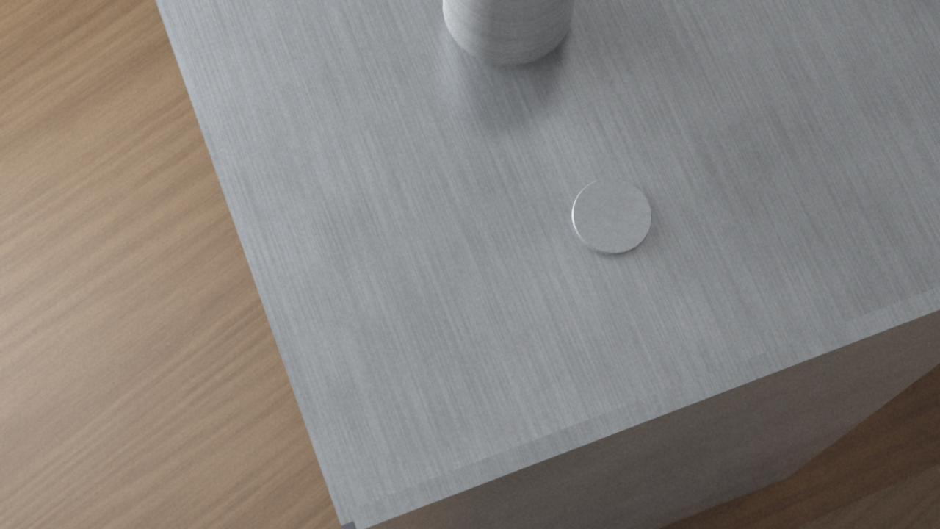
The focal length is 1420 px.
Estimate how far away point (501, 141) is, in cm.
40.2
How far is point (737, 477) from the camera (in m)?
0.631
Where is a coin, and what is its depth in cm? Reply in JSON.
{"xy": [612, 216], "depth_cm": 39.3}
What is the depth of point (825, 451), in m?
0.743
